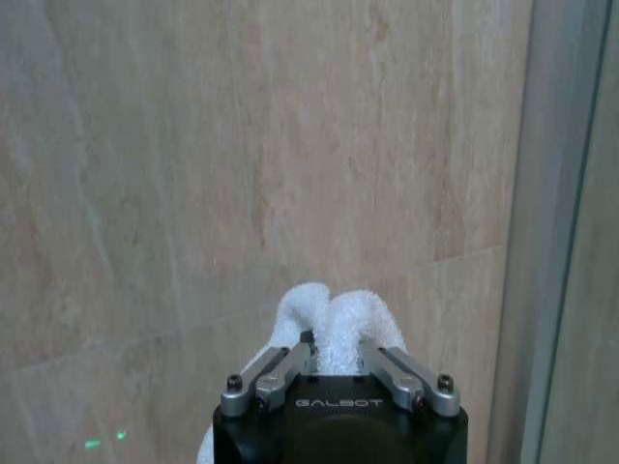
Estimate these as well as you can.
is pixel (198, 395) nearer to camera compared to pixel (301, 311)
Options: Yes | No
No
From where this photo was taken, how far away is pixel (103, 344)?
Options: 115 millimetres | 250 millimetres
250 millimetres
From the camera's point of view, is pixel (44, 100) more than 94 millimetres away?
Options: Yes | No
Yes
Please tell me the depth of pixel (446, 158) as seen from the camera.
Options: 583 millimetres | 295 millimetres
295 millimetres
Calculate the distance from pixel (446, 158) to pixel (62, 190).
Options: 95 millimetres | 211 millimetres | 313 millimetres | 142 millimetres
313 millimetres
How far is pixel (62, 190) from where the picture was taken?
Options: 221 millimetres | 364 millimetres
221 millimetres
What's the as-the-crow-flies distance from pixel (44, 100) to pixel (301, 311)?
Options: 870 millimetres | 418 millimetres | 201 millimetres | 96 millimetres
201 millimetres
